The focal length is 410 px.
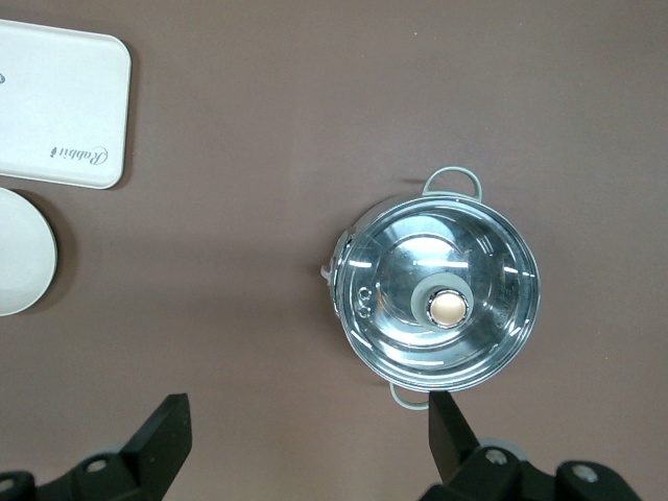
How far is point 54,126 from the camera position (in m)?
0.598

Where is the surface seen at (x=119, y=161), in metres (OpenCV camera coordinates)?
(-0.326, -0.137, 0.602)

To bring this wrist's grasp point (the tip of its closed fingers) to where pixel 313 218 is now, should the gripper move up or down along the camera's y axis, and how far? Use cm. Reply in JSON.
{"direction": "up", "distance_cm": 11.0}

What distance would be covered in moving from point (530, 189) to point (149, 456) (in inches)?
23.90

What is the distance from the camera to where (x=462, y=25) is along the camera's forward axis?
0.569 meters

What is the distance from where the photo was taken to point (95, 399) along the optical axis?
0.655 metres

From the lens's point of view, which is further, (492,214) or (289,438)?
(289,438)

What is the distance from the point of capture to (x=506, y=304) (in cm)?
52.5

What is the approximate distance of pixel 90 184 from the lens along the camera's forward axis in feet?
1.990

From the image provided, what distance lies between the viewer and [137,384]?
2.131 feet

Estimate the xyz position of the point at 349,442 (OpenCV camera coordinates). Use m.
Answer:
(0.020, 0.308, 0.652)

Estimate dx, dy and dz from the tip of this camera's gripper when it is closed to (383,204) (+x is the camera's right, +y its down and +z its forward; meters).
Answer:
(0.076, -0.126, 0.396)

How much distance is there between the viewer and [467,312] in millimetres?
432

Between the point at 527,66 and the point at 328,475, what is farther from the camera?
the point at 328,475

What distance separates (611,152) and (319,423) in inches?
23.77

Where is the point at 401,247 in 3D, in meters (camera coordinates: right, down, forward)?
(0.091, -0.006, 0.569)

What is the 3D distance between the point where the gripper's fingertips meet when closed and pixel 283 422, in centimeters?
53.7

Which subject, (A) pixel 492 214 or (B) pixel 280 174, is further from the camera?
(B) pixel 280 174

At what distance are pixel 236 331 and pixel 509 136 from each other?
50.6 cm

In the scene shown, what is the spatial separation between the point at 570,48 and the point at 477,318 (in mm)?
406

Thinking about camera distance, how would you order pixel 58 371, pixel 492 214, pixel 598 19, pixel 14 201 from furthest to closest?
pixel 58 371 → pixel 14 201 → pixel 598 19 → pixel 492 214

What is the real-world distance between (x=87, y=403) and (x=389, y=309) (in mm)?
521

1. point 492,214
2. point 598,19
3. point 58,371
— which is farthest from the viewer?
point 58,371

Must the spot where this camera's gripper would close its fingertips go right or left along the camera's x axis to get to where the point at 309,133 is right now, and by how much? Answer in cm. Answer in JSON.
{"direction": "left", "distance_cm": 2.9}

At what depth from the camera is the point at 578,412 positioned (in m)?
0.634

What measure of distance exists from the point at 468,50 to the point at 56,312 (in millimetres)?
745

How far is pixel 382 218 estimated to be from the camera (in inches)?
18.77
